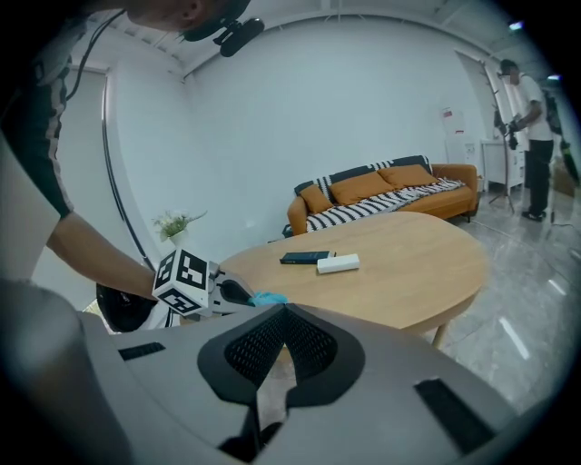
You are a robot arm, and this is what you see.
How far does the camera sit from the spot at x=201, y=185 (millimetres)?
1157 millimetres
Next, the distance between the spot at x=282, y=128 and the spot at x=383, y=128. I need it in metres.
1.05 metres
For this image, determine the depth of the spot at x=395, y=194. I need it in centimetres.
87 centimetres
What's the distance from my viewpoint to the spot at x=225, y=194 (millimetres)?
1499 millimetres
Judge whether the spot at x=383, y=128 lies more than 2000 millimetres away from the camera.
no
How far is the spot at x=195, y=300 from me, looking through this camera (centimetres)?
15 centimetres
